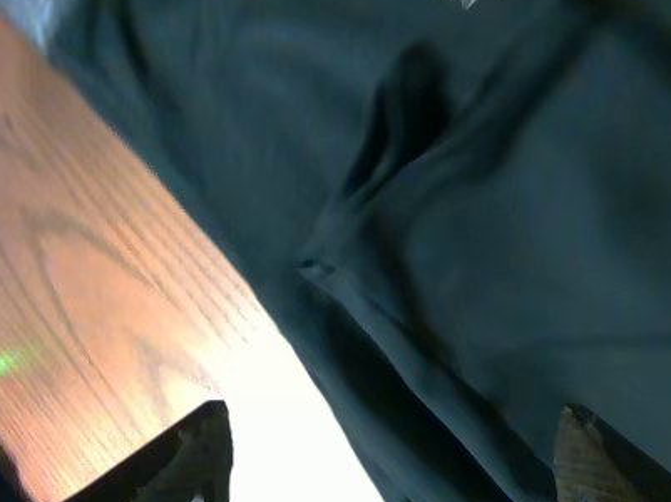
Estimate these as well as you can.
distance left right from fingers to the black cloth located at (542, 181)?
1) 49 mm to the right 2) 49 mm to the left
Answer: 1
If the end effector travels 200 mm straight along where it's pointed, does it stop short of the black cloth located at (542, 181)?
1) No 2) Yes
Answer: 1
